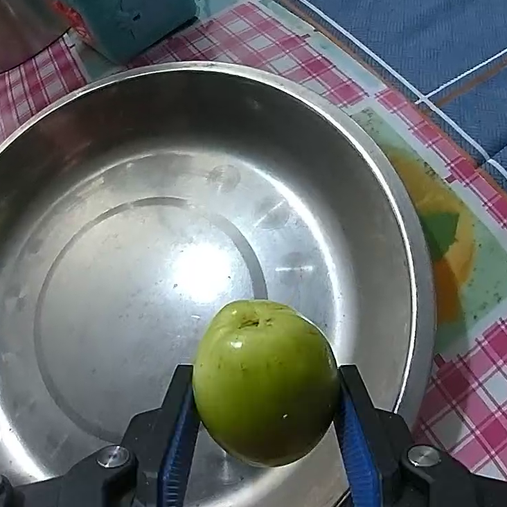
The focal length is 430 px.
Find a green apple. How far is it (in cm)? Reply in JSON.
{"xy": [265, 368], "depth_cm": 9.2}
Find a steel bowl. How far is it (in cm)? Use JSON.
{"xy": [165, 194], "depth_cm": 20.0}
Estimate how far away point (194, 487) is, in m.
0.150
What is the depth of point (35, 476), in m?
0.156
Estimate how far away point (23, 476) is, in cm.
15.3
